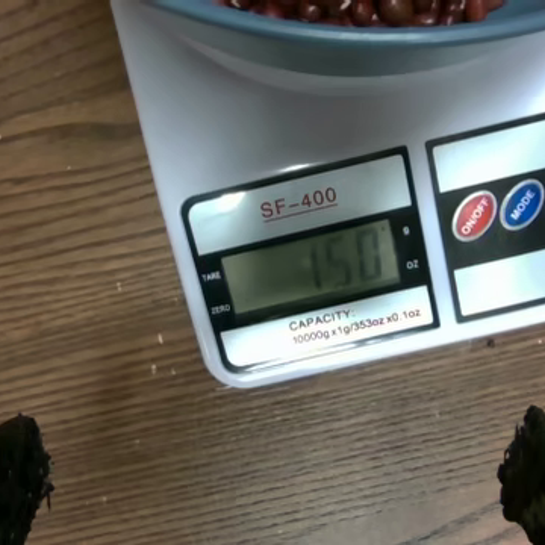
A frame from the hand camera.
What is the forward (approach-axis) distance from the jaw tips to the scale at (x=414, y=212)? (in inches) approx. 2.7 in
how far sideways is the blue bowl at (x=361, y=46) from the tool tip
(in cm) right 1.1 cm
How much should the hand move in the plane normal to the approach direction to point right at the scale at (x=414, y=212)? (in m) right 0.038 m, up 0.024 m
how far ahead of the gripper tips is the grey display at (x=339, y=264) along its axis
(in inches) approx. 2.5 in
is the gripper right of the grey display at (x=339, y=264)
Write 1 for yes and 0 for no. 0
